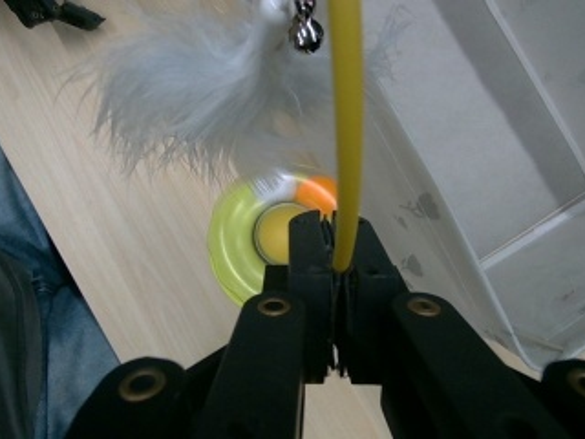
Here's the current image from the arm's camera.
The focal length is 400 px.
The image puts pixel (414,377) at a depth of 6.2 centimeters.
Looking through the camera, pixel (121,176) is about 40.8 centimeters away.
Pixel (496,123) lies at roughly 44.8 centimeters from the camera.
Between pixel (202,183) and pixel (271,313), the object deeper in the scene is pixel (202,183).
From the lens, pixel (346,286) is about 8.4 centimeters away.
